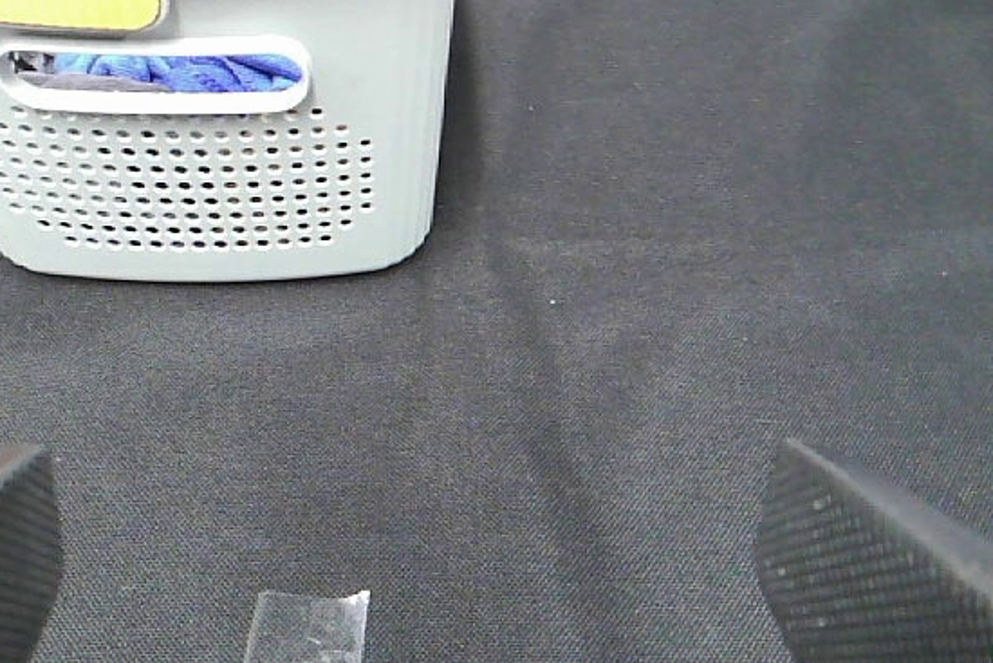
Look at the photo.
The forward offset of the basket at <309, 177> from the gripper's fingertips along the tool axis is 297 mm.
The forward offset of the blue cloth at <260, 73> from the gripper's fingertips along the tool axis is 313 mm.
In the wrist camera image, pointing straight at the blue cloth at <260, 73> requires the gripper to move up.
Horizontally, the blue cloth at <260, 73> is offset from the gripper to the left.
